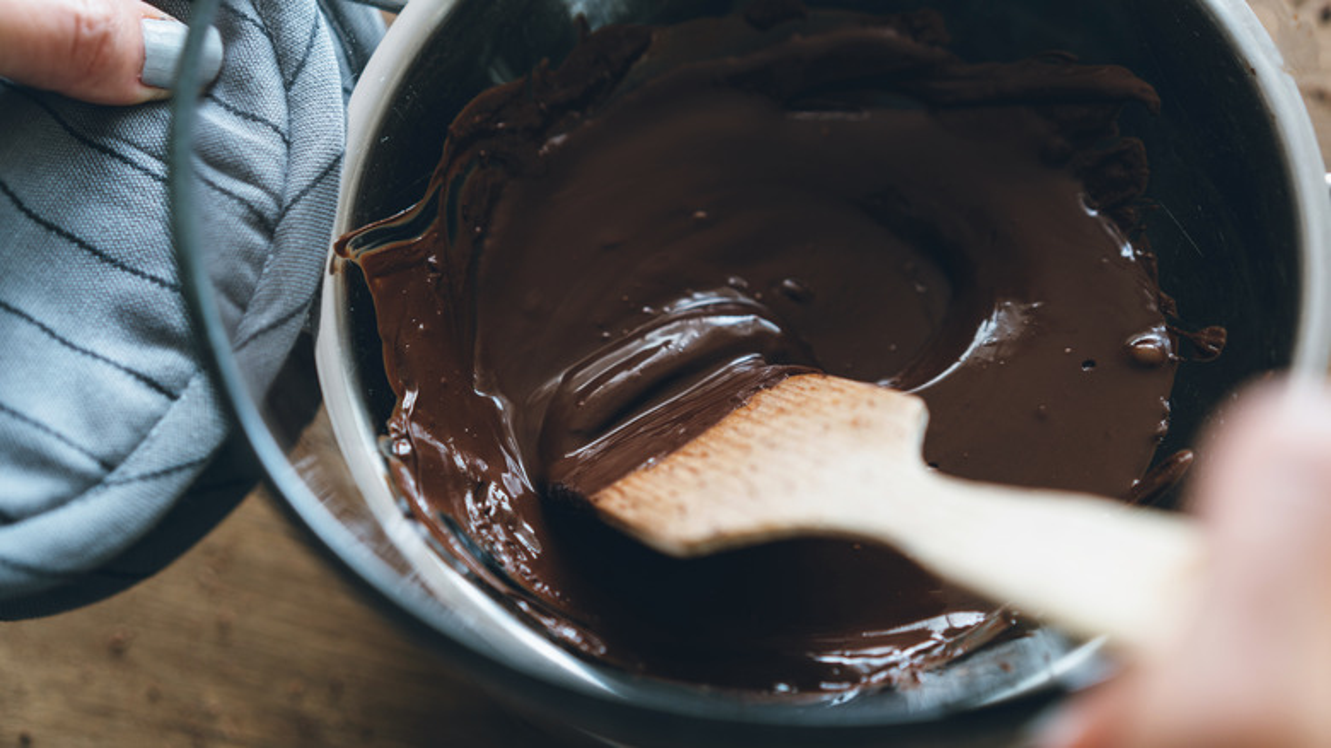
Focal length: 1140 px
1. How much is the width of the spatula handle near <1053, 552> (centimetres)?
2.1 centimetres
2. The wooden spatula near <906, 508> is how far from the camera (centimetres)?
21.6 centimetres
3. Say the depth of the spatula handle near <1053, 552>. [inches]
7.6 inches
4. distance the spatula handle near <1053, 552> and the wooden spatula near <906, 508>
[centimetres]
3.0 centimetres
